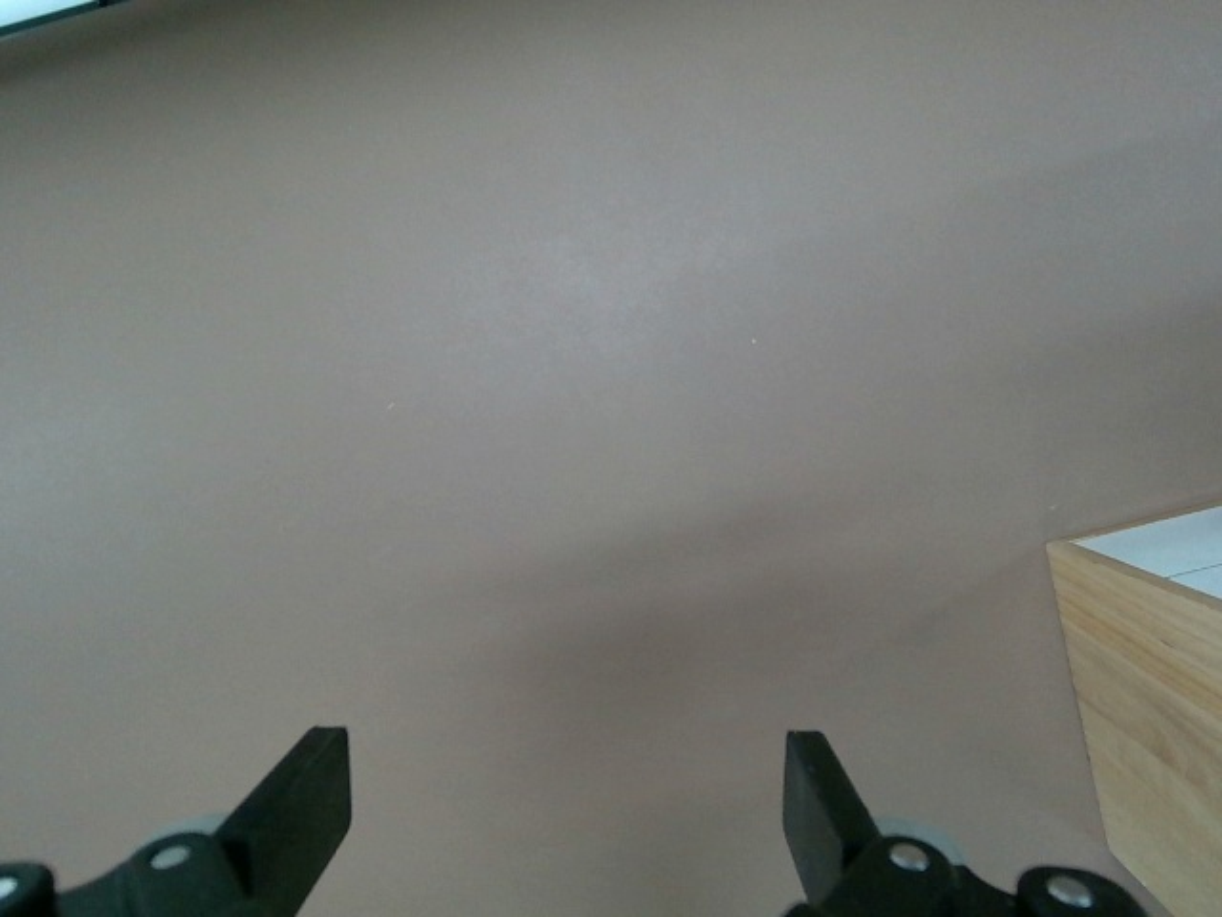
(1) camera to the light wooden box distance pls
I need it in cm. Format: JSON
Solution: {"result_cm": 45.4}
